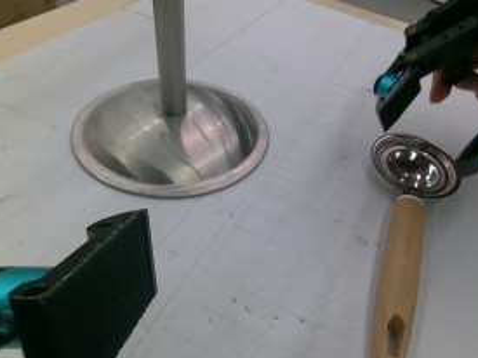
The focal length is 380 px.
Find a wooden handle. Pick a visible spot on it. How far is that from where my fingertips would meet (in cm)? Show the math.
Where the fingertips would meet: at (319, 229), depth ~ 11.2 cm
Wooden handle: at (404, 244), depth ~ 23.3 cm
Ahead = object depth - fingertip depth = 23.3 - 11.2 = 12.1 cm
Right of the fingertips ~ 6.4 cm
Down from the fingertips ~ 1.6 cm
Straight-line distance = sqrt(ahead**2 + right**2 + down**2) = sqrt(12.1**2 + 6.4**2 + 1.6**2) = 13.8 cm
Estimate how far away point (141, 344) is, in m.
0.183
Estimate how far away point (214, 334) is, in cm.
19.3
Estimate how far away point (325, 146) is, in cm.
31.7
